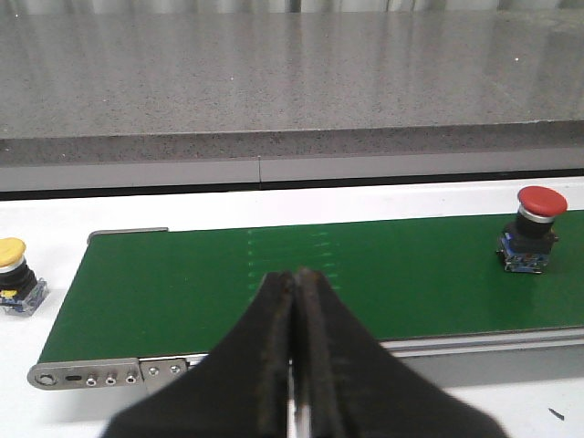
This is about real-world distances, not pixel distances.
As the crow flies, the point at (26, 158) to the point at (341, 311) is 614 mm.
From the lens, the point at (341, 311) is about 88 mm away.
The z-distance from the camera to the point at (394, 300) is 379 mm.
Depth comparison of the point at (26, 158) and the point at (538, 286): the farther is the point at (26, 158).
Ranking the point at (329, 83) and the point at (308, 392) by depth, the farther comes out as the point at (329, 83).
